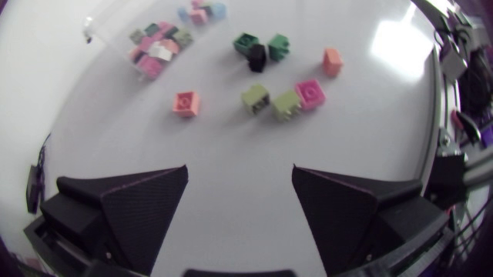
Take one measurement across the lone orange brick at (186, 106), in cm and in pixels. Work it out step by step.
Real span ≈ 3.7 cm
Edge pixels: (186, 92), (186, 117)
Apparent span = 117 - 92 = 25 px
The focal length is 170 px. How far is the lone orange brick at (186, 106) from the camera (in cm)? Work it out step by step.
Depth = focal length × real span / apparent span = 170 × 3.7 / 25 = 25.2 cm
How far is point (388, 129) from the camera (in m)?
0.184
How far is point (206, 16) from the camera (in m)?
0.300
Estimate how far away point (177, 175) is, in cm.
9.7
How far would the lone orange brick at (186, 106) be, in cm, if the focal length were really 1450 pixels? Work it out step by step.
Depth = focal length × real span / apparent span = 1450 × 3.7 / 25 = 214.6 cm
